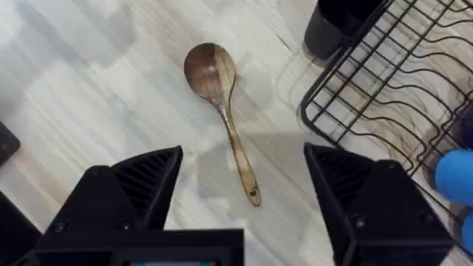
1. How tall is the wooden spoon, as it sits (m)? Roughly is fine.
Roughly 0.02 m.
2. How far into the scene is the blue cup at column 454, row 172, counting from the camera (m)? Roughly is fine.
Roughly 0.34 m.
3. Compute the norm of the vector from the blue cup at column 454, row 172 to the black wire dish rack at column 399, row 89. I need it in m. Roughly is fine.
Roughly 0.13 m.
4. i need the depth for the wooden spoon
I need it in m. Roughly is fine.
Roughly 0.38 m.
